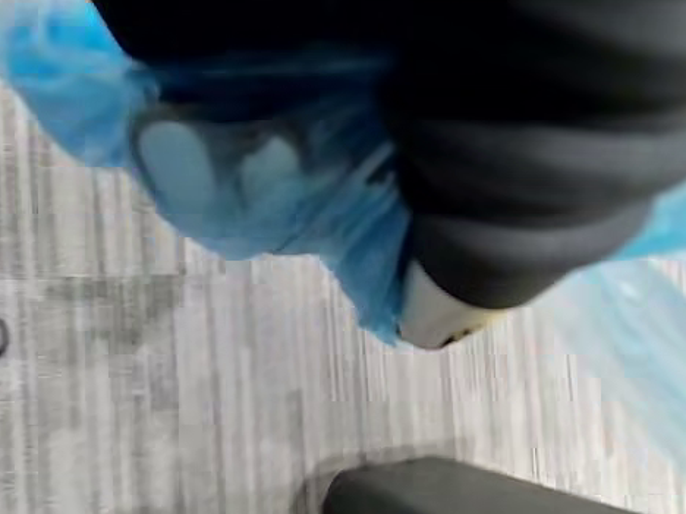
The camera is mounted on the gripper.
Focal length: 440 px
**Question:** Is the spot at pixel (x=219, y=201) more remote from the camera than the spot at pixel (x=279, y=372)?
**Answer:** No.

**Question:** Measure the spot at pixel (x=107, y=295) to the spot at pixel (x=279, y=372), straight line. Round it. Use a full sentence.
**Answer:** Measured in 3D, the distance from the spot at pixel (x=107, y=295) to the spot at pixel (x=279, y=372) is 26 centimetres.

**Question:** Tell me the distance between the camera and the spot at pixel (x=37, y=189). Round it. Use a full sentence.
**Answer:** The estimated depth of the spot at pixel (x=37, y=189) from the camera is 54 centimetres.

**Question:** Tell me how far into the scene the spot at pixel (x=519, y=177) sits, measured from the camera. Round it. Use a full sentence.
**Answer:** Along the camera's viewing axis, the spot at pixel (x=519, y=177) is 6 centimetres out.

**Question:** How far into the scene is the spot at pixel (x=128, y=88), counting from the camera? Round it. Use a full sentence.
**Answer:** Along the camera's viewing axis, the spot at pixel (x=128, y=88) is 10 centimetres out.

